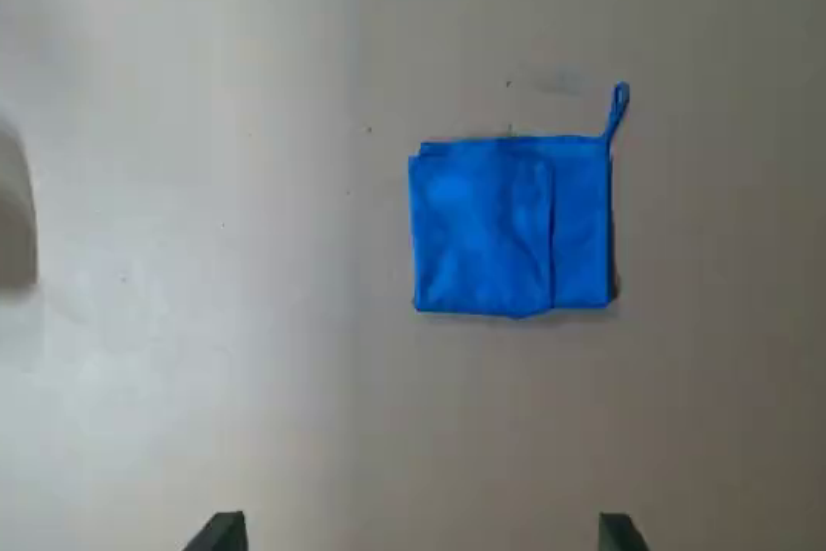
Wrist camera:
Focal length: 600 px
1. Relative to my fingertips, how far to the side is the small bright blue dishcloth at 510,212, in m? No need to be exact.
0.05 metres right.
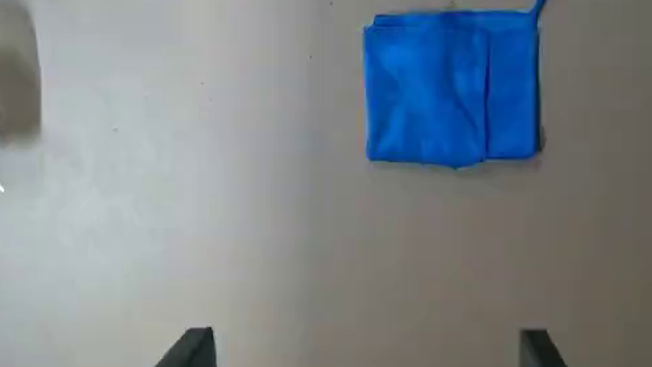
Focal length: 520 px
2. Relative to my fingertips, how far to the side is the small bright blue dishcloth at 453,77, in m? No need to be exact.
0.06 metres right.
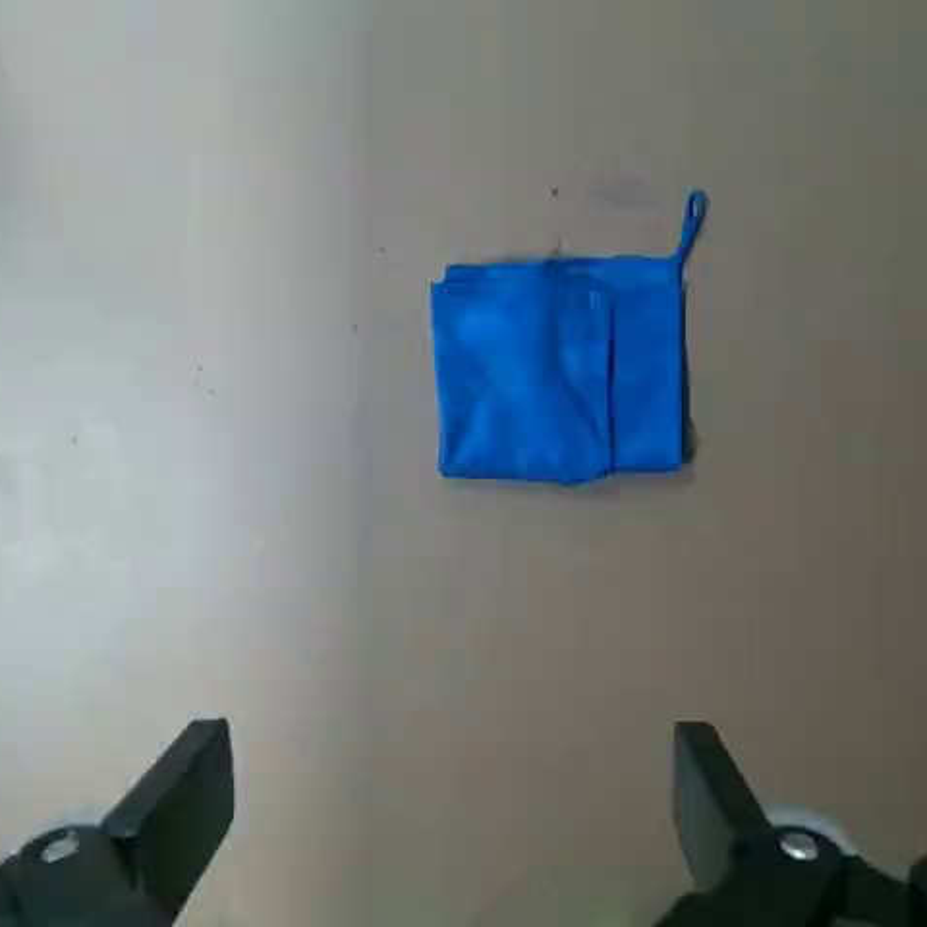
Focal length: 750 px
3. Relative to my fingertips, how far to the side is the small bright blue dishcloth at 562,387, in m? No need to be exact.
0.05 metres right.
